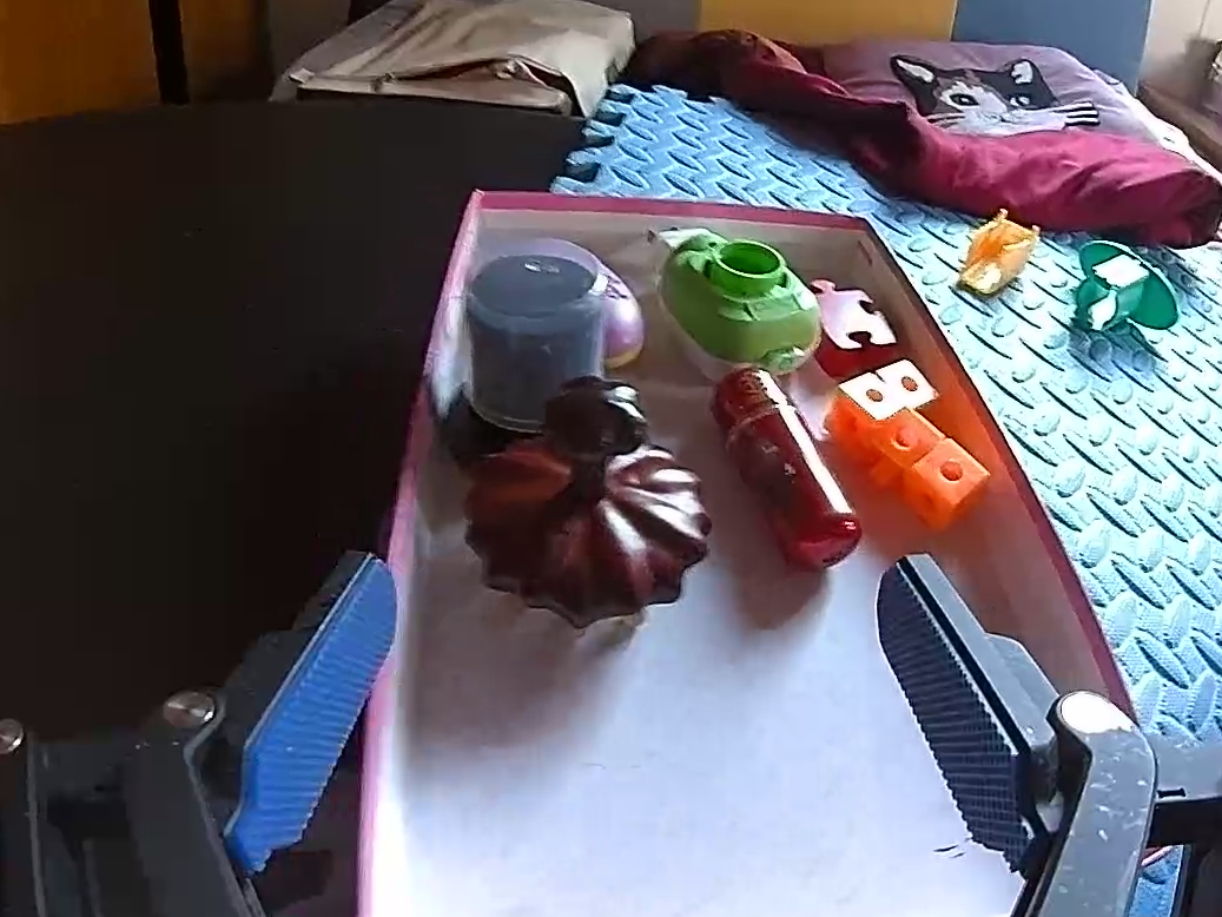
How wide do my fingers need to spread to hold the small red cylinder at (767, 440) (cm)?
2.5 cm.
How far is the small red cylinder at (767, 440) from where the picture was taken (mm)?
222 mm.
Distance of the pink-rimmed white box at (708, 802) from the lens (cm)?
15.3 cm.
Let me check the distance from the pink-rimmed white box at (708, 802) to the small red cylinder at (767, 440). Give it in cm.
11.1 cm.
